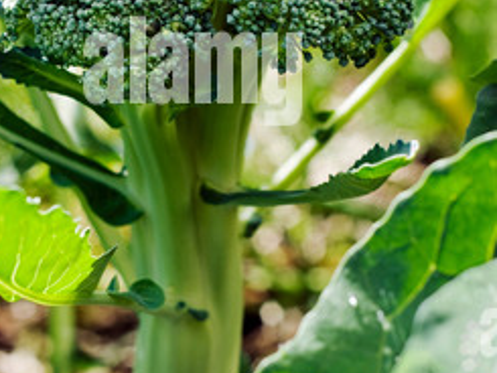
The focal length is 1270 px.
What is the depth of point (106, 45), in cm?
36.2
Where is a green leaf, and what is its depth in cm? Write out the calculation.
Pixel: (335, 187)
Edge pixels: (207, 203), (414, 157)
Size in the image = sqrt((414 - 207)^2 + (203 - 157)^2) = 212 px
Actual size ≈ 6.2 cm
Depth = focal length * actual size / size in the image = 1270 * 6.2 / 212 = 37.1 cm
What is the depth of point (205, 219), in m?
0.431
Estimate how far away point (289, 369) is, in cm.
30.8
